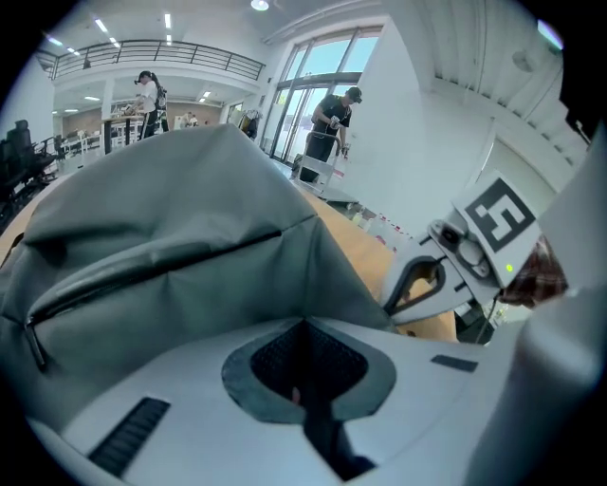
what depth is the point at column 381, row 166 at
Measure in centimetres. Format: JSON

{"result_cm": 196}

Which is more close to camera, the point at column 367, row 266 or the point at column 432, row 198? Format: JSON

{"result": "point at column 367, row 266"}

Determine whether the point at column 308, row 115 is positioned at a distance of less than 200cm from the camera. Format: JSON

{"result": false}

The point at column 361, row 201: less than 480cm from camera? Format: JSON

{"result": true}

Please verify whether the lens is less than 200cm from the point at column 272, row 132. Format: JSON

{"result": false}

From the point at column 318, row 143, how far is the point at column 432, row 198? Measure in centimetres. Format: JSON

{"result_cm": 179}

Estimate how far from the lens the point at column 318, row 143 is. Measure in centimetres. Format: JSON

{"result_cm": 172}

